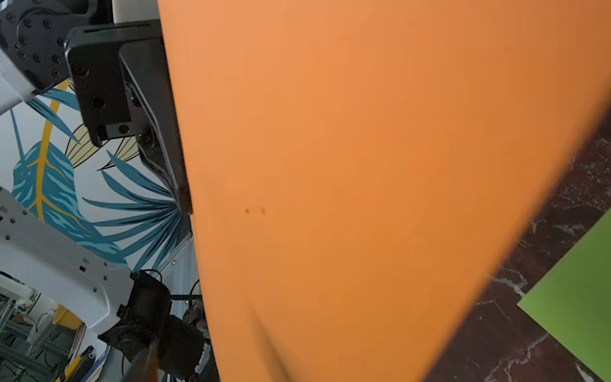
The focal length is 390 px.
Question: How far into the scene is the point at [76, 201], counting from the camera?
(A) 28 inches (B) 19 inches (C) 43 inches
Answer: (A) 28 inches

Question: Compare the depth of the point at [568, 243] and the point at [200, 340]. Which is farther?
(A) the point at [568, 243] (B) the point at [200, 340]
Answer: (B) the point at [200, 340]

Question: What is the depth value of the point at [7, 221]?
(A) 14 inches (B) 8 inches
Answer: (A) 14 inches

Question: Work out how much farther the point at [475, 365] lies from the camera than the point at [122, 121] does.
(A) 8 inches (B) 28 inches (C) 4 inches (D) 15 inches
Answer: (C) 4 inches

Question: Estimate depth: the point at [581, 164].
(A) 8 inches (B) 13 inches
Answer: (B) 13 inches

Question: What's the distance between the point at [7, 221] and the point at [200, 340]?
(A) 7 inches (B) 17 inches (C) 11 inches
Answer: (C) 11 inches

